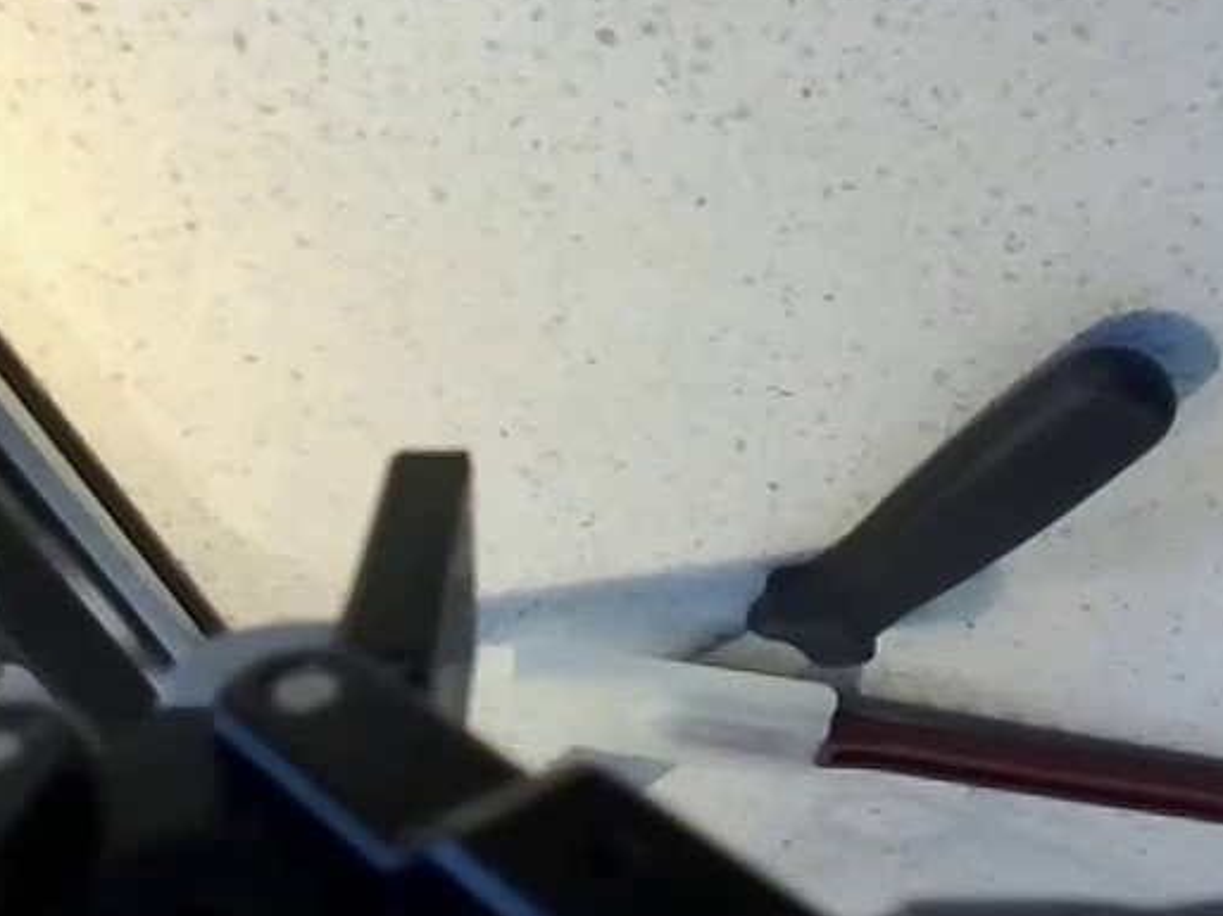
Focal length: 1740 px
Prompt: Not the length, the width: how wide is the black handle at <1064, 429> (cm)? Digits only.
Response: 2.9

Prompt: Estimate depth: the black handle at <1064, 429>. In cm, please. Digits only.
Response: 37.9

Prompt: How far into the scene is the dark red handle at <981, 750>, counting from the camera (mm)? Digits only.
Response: 477

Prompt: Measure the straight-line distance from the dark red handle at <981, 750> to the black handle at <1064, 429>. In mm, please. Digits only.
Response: 135

